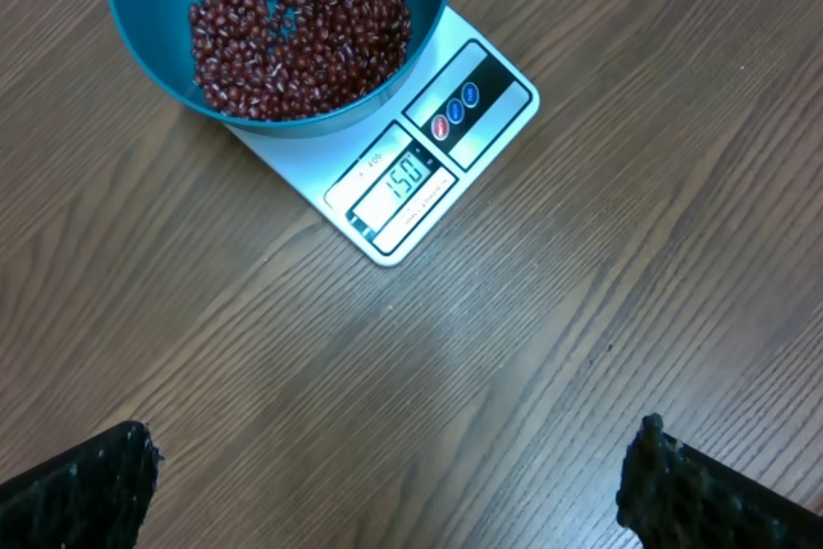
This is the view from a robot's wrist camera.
- Please give the horizontal and the vertical move that line up the jaws with the blue bowl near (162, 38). (in m) Roughly is fine. Leave out the unit. Positive means right and up.
= -0.13, 0.07
- Given the gripper's current pointing direction, how far ahead of the fingertips is the display near (410, 173)? (in m) Roughly is fine. Leave out the unit.
= 0.24
- Along the approach vector, what's the offset from the TCP to the blue bowl? (in m) Roughly is fine. Leave out the unit.
= 0.22
